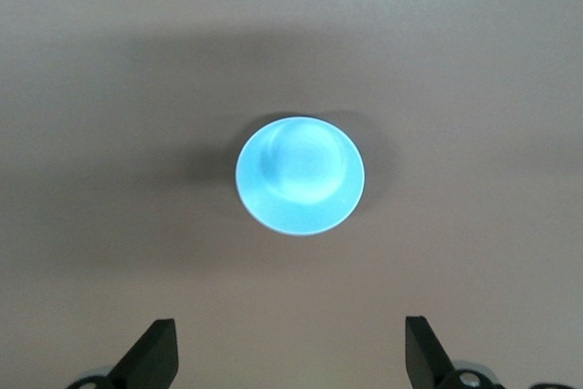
camera range to the blue bowl located at 300,166: 0.40 m
